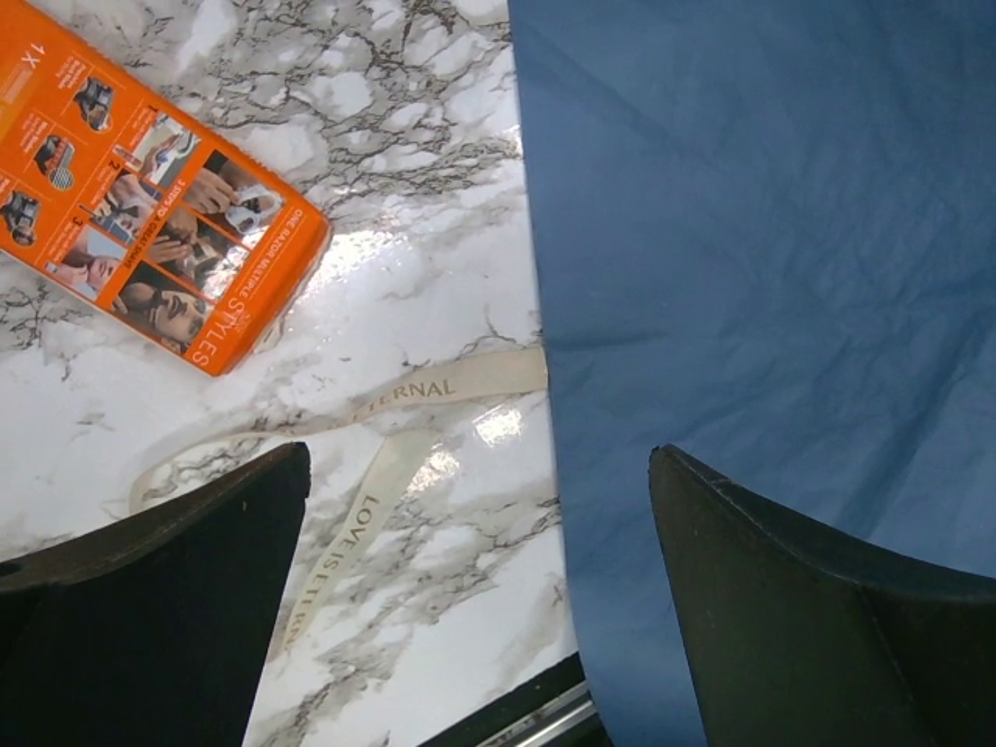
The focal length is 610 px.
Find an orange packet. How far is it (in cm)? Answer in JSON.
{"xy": [129, 203], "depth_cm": 28.5}
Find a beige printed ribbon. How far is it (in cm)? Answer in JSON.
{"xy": [514, 372], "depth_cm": 35.3}
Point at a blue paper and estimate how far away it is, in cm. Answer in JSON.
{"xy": [763, 178], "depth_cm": 36.0}
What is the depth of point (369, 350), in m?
0.341
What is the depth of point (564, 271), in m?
0.350
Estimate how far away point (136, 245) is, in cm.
28.9
